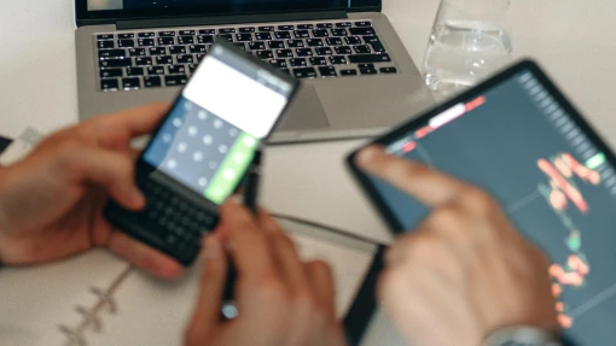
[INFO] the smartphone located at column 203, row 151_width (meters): 0.070
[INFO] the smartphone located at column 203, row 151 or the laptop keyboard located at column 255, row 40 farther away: laptop keyboard
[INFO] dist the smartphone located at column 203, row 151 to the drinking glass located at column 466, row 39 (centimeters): 29.7
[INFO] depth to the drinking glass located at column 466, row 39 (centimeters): 121.8
